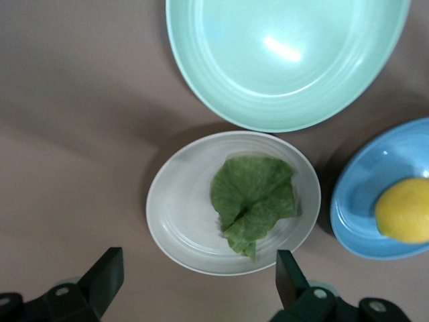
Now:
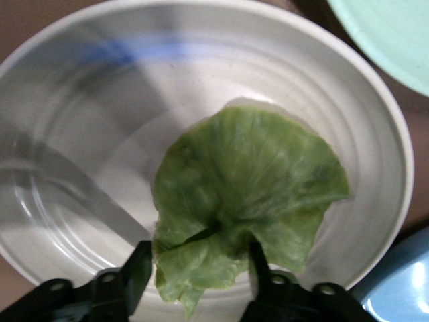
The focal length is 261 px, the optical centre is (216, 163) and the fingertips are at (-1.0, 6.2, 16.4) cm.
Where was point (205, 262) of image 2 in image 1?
[246, 226]
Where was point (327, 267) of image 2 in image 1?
[307, 206]
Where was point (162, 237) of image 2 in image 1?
[223, 223]
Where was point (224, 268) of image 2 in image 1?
[257, 227]
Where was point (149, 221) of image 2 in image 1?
[215, 219]
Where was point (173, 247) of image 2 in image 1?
[230, 225]
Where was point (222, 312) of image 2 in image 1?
[267, 256]
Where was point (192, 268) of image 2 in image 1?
[241, 231]
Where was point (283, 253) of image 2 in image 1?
[281, 209]
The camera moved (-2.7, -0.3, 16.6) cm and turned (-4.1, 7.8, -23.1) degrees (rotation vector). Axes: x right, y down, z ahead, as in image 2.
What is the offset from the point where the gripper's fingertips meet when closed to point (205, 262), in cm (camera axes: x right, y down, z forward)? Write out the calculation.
Same point in image 1: (246, 226)
Lens distortion: small
Without the rotation = (246, 226) rotated by (4.1, -7.8, 23.1) degrees = (188, 207)
Parallax in y = 207 - 262 = -55 px
Pixels from centre = 207 - 163 = 44 px
Depth = (focal length * move down - pixels from centre * move ahead) / parallax = (261 * (-0.3) - 44 * 16.6) / (-55) = (-78.3 - 730.4) / (-55) = -808.7 / (-55) = 14.7 cm
Right of the camera = (x - centre x) * depth / focal length = (205 - 216) * 14.7 / 261 = -0.6 cm
Down from the camera = (y - centre y) * depth / focal length = (262 - 163) * 14.7 / 261 = 5.6 cm
Offset = (right, down, depth) - fingertips = (-0.6, 5.6, 14.7) - (-1.0, 6.2, 16.4) = (0.4, -0.6, -1.7) cm
Between the fingers? yes
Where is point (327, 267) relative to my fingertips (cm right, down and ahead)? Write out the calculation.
Same point in image 1: (307, 206)
Lens distortion: small
Without the rotation = (307, 206) rotated by (4.1, -7.8, 23.1) degrees = (250, 210)
Parallax in x = 250 - 327 = -77 px
Pixels from centre = 250 - 216 = 34 px
Depth = (focal length * move right - pixels from centre * move ahead) / parallax = (261 * (-2.7) - 34 * 16.6) / (-77) = (-704.7 - 564.4) / (-77) = -1269.1 / (-77) = 16.5 cm
Right of the camera = (x - centre x) * depth / focal length = (327 - 216) * 16.5 / 261 = 7.0 cm
Down from the camera = (y - centre y) * depth / focal length = (267 - 163) * 16.5 / 261 = 6.6 cm
Offset = (right, down, depth) - fingertips = (7.0, 6.6, 16.5) - (-1.0, 6.2, 16.4) = (8.0, 0.4, 0.1) cm
Between the fingers? no
